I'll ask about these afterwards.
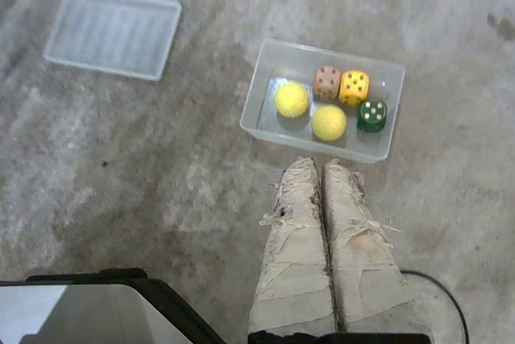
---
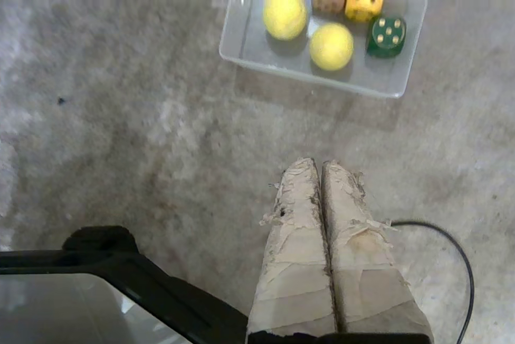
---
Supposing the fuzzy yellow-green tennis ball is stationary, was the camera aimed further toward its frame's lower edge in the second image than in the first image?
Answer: yes
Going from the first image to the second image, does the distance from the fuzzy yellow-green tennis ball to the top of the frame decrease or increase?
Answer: decrease
